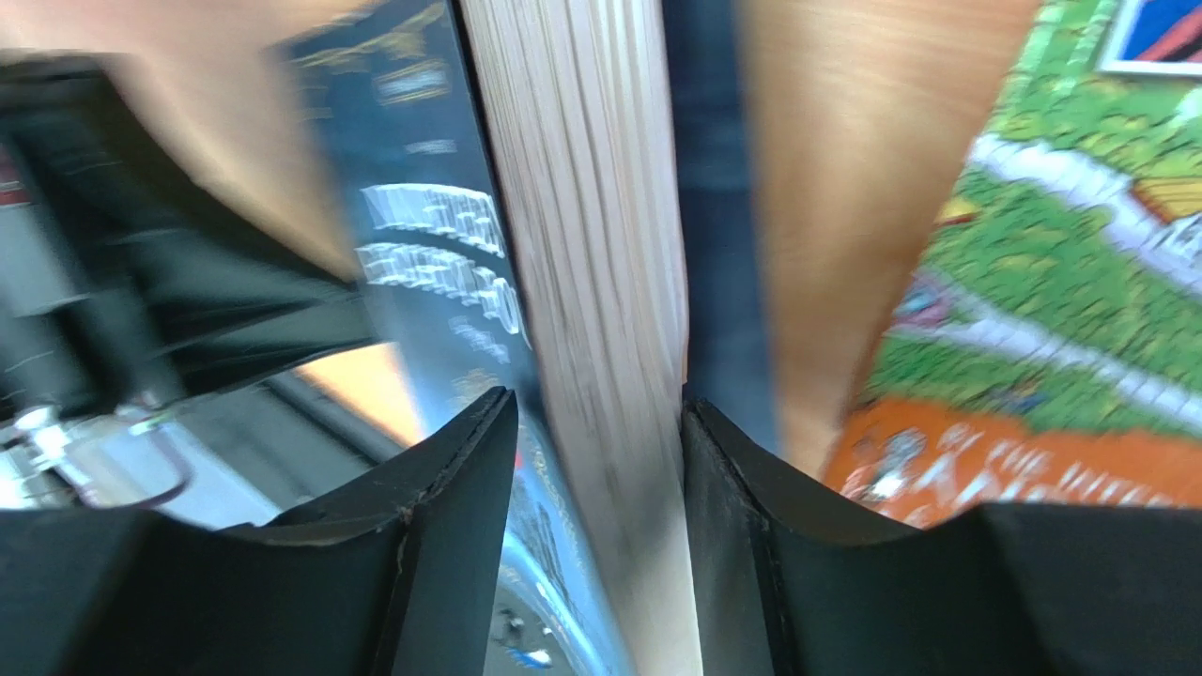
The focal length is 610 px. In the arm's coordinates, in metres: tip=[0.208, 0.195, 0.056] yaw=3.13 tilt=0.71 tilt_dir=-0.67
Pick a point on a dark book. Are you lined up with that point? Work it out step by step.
Dark book: pixel (593, 211)
Where the gripper would land if lowered straight down: (590, 405)
Offset right in the picture: about -0.004 m
Offset up in the picture: about 0.047 m
Picture right, in the arm's axes = (cos(yaw), sin(yaw)) = (cos(3.13), sin(3.13)) = (-1.000, 0.012)
Picture up, in the arm's axes = (-sin(yaw), cos(yaw)) = (-0.012, -1.000)
Move = offset right * picture right + offset up * picture up = -0.004 * (-1.000, 0.012) + 0.047 * (-0.012, -1.000) = (0.003, -0.047) m
Target = tip + move = (0.208, 0.195) + (0.003, -0.047) = (0.211, 0.148) m
Length of the move = sqrt(0.003^2 + (-0.047)^2) = 0.047 m
Lined up (within 0.02 m)? 0.047 >= 0.02, so no
